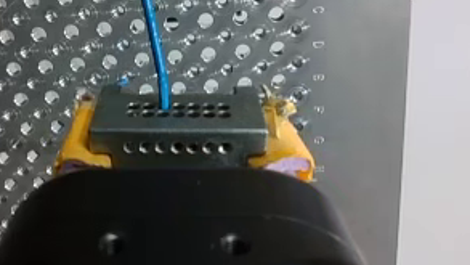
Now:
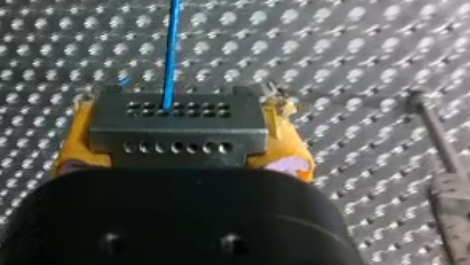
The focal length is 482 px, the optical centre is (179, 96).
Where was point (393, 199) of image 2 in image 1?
hidden
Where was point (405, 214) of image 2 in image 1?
hidden
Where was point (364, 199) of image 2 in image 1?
hidden
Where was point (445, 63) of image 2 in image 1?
hidden
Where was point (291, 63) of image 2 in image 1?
[54, 114]
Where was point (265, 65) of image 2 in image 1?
[29, 117]
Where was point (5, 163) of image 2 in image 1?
out of view
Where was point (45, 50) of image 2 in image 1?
out of view
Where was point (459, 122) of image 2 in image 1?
hidden
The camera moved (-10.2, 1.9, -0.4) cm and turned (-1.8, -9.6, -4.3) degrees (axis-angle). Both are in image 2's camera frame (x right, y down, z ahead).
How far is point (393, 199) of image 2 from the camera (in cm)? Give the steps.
Same point in image 1: hidden, so can't triangulate
Depth ≈ 33.8 cm
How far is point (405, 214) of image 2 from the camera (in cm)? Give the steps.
Same point in image 1: hidden, so can't triangulate
Depth ≈ 33.9 cm
